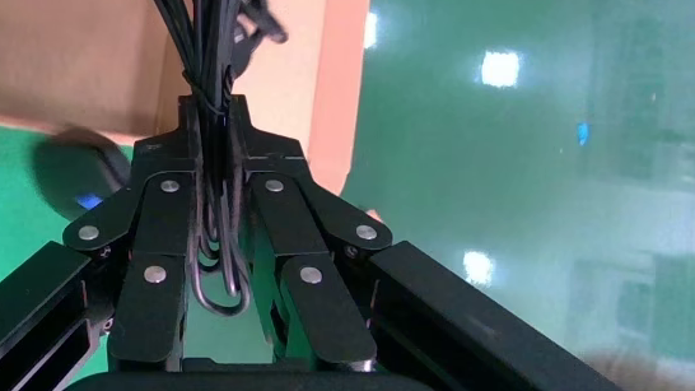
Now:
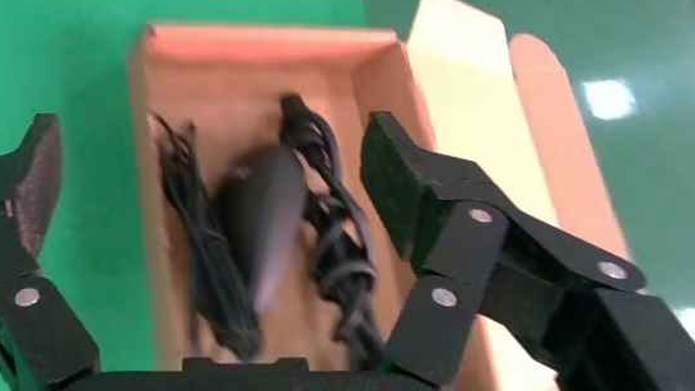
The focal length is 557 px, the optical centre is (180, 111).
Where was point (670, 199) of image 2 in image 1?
[416, 75]
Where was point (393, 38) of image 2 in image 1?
out of view
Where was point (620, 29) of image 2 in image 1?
out of view
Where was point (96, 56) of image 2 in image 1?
out of view
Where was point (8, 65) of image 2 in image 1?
out of view
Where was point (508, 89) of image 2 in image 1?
out of view
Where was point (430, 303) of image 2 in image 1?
on the gripper
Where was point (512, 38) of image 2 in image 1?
out of view
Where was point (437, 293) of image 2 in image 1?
on the gripper
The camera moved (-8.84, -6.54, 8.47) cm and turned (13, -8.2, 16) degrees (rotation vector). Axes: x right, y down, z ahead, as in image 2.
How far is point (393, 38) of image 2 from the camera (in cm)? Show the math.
Same point in image 1: out of view, so can't triangulate
Estimated depth ≈ 37.3 cm
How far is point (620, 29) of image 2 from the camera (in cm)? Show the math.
Same point in image 1: out of view, so can't triangulate
Estimated depth ≈ 53.2 cm
